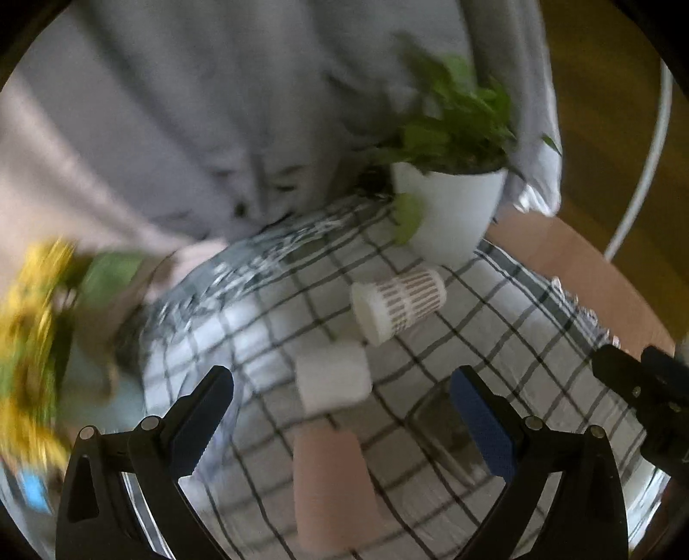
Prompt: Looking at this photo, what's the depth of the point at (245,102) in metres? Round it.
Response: I'd estimate 0.23 metres.

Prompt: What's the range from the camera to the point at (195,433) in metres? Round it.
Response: It's about 0.07 metres away.

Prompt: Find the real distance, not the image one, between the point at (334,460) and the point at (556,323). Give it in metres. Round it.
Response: Estimated: 0.32 metres.

